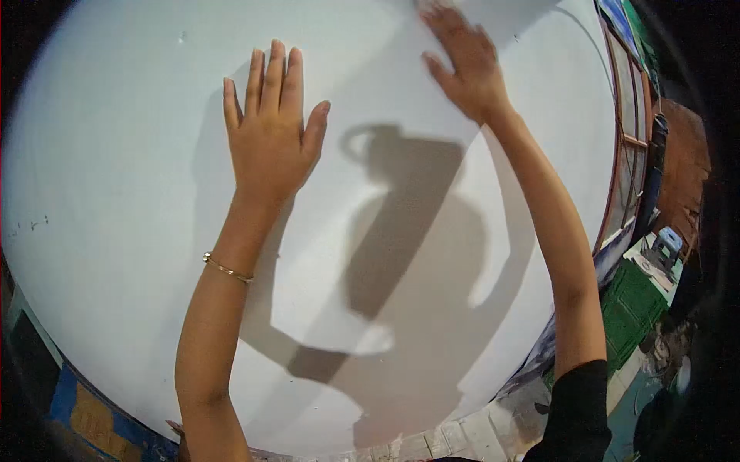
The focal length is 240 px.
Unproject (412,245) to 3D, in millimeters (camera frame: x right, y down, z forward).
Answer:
(77, 17, 322)

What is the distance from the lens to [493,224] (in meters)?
0.333

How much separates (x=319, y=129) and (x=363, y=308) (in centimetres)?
27.1

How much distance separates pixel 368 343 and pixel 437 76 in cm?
44.2

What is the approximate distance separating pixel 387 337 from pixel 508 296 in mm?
287

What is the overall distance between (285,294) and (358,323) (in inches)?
5.35

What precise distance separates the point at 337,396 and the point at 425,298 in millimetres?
373

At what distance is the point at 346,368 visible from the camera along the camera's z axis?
1.464 ft

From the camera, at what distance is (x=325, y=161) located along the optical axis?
0.251 meters

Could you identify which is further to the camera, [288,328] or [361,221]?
[288,328]

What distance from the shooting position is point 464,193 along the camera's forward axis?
297 millimetres

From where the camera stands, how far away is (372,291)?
350mm

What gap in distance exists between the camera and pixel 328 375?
1.475 ft

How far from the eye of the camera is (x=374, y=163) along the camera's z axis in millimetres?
259

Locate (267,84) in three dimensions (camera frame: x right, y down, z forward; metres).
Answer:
(-0.086, -0.145, 0.184)

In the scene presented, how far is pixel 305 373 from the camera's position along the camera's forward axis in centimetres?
43.2

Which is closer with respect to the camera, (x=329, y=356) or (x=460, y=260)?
(x=460, y=260)

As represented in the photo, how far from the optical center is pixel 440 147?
26.1cm

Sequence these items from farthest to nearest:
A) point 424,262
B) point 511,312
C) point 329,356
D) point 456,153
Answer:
point 511,312, point 329,356, point 424,262, point 456,153

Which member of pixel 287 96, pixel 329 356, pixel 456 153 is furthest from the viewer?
pixel 329 356

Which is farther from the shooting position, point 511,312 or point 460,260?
point 511,312

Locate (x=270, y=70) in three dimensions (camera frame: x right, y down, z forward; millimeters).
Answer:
(-85, -161, 180)

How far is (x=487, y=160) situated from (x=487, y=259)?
0.179 m
